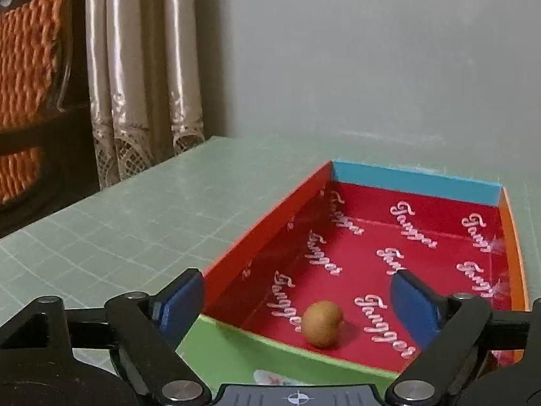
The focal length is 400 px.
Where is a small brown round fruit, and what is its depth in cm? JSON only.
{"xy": [323, 324], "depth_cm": 21.7}
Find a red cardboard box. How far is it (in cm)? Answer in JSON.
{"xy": [519, 265], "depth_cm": 20.3}
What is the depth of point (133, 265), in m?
0.31
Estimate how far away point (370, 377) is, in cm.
13.9
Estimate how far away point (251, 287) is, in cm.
25.3
